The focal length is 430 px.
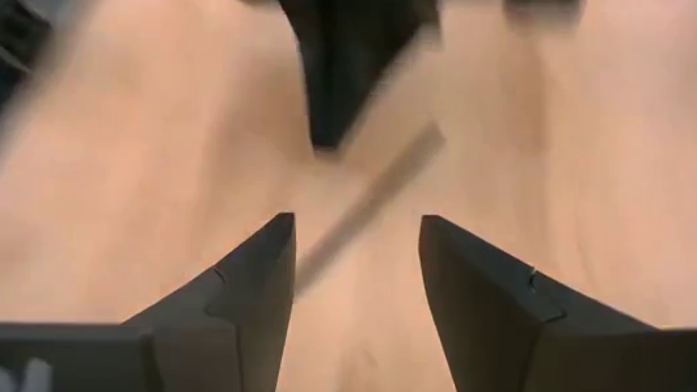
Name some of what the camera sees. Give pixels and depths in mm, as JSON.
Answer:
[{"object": "brush", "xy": [368, 203], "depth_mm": 232}]

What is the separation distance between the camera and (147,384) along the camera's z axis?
36mm

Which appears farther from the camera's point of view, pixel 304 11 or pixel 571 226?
pixel 571 226

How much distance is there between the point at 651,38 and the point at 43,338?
33.7 cm

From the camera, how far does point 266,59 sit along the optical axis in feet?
0.941

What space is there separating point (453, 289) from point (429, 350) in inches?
4.82

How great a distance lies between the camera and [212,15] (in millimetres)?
313

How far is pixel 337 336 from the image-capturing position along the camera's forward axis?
203 millimetres

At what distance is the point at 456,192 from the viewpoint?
23.2 cm

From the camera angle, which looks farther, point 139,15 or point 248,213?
point 139,15

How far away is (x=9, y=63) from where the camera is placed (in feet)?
0.847

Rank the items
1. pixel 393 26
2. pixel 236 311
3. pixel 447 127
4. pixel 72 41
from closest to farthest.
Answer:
1. pixel 236 311
2. pixel 393 26
3. pixel 447 127
4. pixel 72 41

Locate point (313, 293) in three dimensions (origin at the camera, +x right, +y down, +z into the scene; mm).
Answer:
(-18, 48, 212)

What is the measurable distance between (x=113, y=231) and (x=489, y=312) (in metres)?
0.227

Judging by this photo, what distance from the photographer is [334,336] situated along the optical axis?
7.98 inches

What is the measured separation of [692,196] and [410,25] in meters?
0.169

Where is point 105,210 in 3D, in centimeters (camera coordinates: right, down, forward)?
(-14.4, 0.9, 24.3)

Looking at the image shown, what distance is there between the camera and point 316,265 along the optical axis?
219 millimetres
